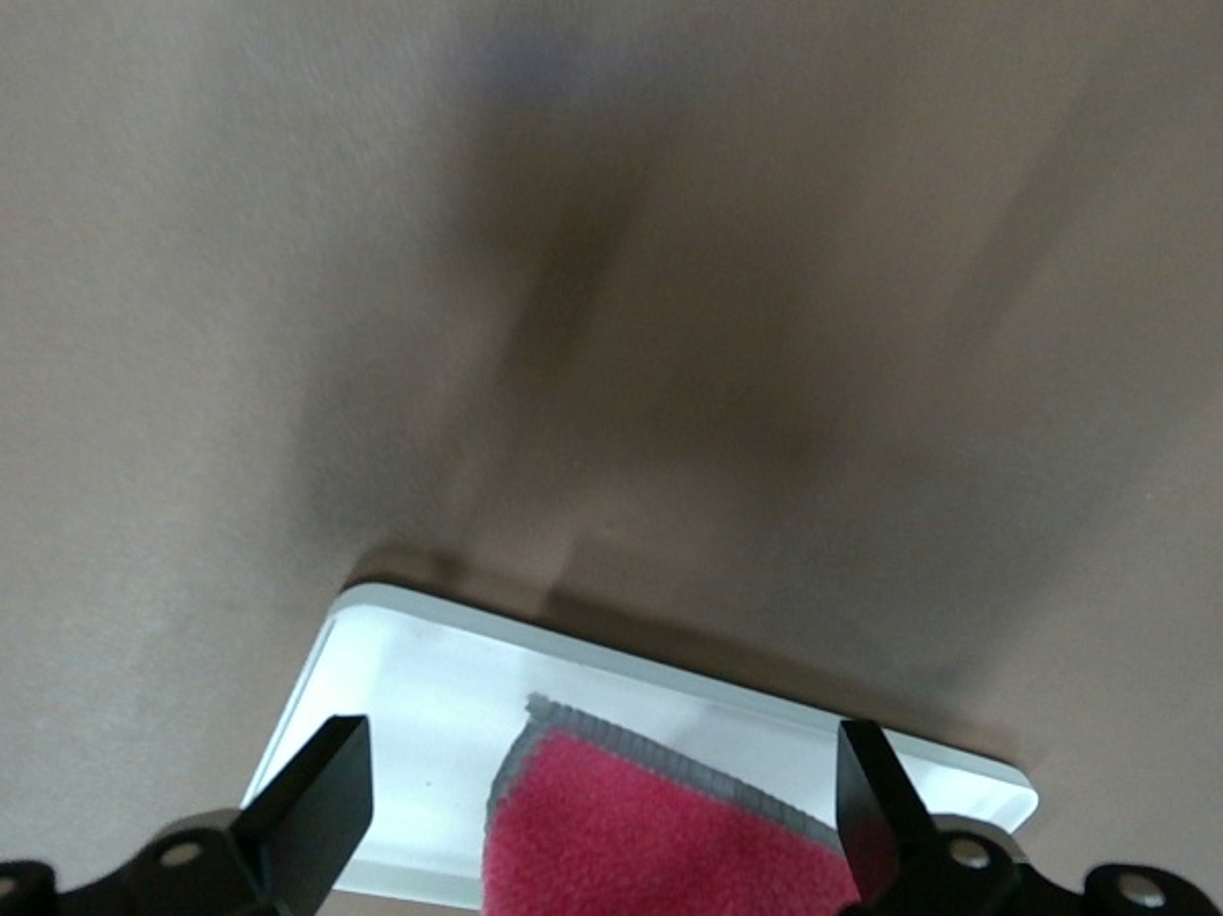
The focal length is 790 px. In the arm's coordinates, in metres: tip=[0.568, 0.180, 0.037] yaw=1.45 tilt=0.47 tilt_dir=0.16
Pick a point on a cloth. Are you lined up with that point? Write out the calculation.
Cloth: pixel (652, 837)
Going straight down, the gripper lands at: (591, 585)
Error right in the picture ≈ 0.006 m
Error up in the picture ≈ -0.011 m
Picture right, in the arm's axes = (cos(yaw), sin(yaw)) = (cos(1.45), sin(1.45)) = (0.121, 0.993)
Picture up, in the arm's axes = (-sin(yaw), cos(yaw)) = (-0.993, 0.121)
Move = error right × picture right + error up × picture up = 0.006 × (0.121, 0.993) + (-0.011) × (-0.993, 0.121) = (0.012, 0.005) m
Goal = tip + move = (0.568, 0.180) + (0.012, 0.005) = (0.580, 0.185) m
Length of the move = √(0.012² + 0.005²) = 0.013 m
Lined up (within 0.02 m)? 0.013 < 0.02, so yes
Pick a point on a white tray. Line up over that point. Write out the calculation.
White tray: pixel (408, 703)
Going straight down, the gripper lands at: (591, 585)
Error right in the picture ≈ -0.051 m
Error up in the picture ≈ -0.029 m
Picture right, in the arm's axes = (cos(yaw), sin(yaw)) = (cos(1.45), sin(1.45)) = (0.121, 0.993)
Picture up, in the arm's axes = (-sin(yaw), cos(yaw)) = (-0.993, 0.121)
Move = error right × picture right + error up × picture up = -0.051 × (0.121, 0.993) + (-0.029) × (-0.993, 0.121) = (0.023, -0.054) m
Goal = tip + move = (0.568, 0.180) + (0.023, -0.054) = (0.591, 0.126) m
Length of the move = √(0.023² + (-0.054)²) = 0.059 m
Lined up before the move (within 0.02 m)? 0.059 ≥ 0.02, so no
